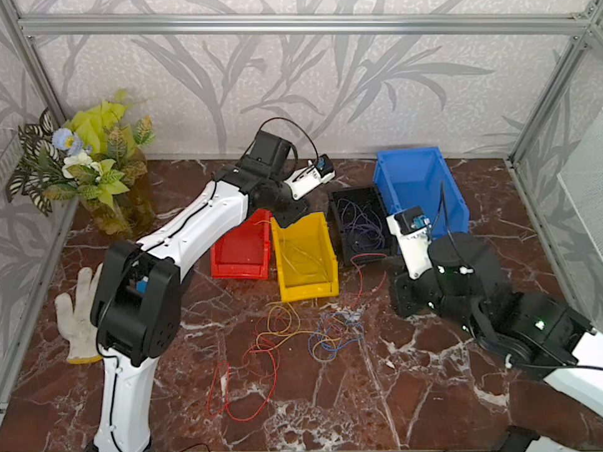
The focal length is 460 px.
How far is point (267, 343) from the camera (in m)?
0.900
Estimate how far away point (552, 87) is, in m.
1.079
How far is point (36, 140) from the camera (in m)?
0.912
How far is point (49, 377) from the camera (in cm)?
86.9
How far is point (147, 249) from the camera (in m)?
0.549
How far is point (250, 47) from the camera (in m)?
1.030
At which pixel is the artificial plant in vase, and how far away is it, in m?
(95, 158), 0.902 m
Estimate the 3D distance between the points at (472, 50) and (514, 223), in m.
0.417
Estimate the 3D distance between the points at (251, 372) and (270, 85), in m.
0.649
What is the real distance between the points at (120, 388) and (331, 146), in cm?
83.2
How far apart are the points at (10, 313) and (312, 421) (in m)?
0.662
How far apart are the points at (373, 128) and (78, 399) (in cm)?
90.7
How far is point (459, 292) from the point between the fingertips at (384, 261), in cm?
20.6
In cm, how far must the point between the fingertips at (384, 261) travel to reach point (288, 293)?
27.4
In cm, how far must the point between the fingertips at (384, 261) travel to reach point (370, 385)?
28.1
